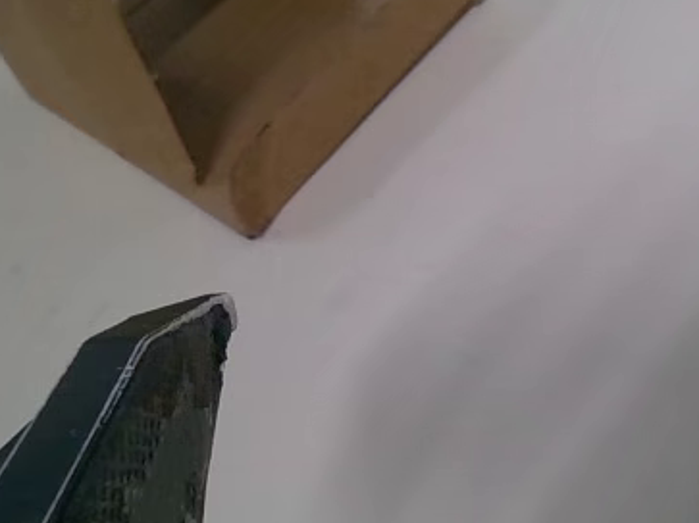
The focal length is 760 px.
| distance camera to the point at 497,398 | 14.1 centimeters |
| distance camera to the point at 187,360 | 8.7 centimeters |
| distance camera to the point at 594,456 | 12.7 centimeters |
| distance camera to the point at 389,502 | 13.7 centimeters |
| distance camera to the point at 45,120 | 25.8 centimeters |
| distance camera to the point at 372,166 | 19.1 centimeters |
